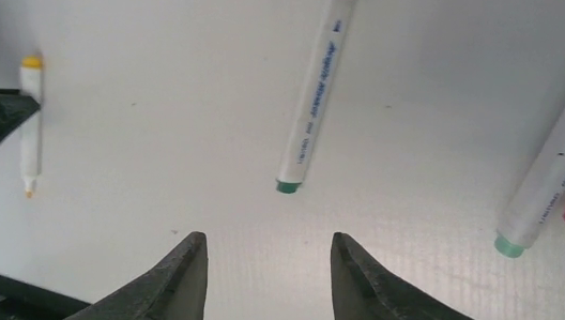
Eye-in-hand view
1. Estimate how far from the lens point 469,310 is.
18.8 centimetres
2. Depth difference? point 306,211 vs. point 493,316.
4.2 centimetres
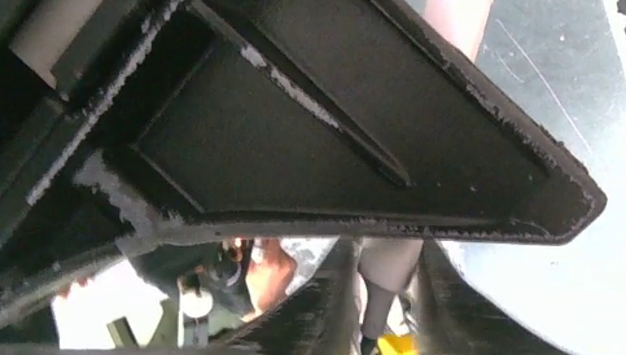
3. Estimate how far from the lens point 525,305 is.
46.8 centimetres
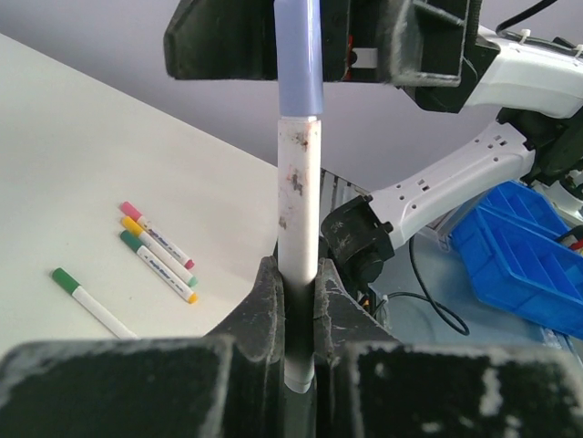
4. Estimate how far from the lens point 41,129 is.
55.0 centimetres
